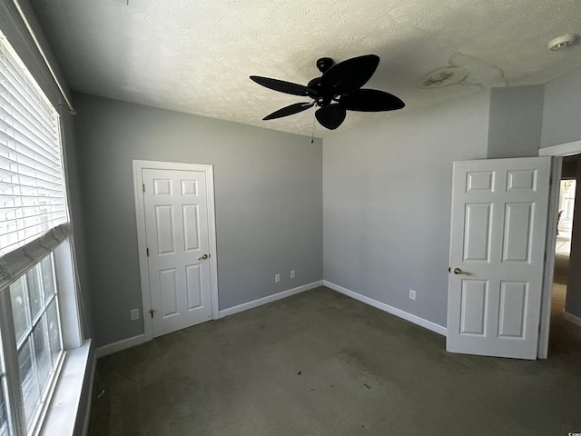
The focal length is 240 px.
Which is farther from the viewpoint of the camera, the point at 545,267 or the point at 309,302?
the point at 309,302

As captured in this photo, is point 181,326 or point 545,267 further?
point 181,326

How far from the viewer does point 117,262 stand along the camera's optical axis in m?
2.52

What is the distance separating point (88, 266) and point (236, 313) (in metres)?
1.79

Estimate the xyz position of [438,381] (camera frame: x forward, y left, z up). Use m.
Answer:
(2.10, -1.29, -1.42)

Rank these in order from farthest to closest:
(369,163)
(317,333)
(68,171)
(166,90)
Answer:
(369,163) > (317,333) > (166,90) > (68,171)

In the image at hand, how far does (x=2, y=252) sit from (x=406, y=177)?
11.0 feet

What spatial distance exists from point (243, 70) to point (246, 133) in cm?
139

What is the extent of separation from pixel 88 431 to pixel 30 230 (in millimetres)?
1534

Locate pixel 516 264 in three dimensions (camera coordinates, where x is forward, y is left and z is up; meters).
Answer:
(2.29, -2.15, -0.45)

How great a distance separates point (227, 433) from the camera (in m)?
1.66

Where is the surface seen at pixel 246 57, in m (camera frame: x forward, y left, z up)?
(1.75, 0.32, 1.17)

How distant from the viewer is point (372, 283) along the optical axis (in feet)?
11.6

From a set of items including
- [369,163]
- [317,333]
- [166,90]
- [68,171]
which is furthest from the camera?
[369,163]

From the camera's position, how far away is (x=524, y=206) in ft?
7.27

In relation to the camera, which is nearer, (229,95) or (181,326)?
(229,95)

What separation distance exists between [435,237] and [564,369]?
1.52m

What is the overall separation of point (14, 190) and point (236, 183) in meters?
2.34

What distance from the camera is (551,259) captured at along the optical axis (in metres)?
2.24

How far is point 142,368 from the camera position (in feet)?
7.54

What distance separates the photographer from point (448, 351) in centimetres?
248

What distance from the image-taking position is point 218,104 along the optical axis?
2570 millimetres

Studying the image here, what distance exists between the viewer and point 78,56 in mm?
1691
